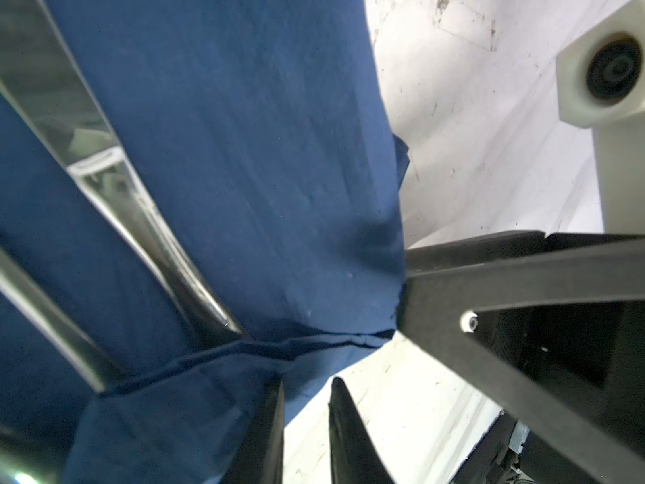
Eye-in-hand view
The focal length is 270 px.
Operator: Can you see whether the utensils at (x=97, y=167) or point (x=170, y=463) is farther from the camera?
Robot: Point (x=170, y=463), it's more distant.
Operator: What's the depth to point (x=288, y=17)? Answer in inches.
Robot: Maybe 2.7in.
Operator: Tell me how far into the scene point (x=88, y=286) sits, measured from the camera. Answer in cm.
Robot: I'd estimate 6.3cm.
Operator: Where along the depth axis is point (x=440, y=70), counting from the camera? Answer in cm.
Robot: Around 12.2cm.
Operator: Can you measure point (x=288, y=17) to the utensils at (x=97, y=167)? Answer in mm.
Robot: Straight line: 57mm.
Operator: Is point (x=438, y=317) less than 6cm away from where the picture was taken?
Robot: no
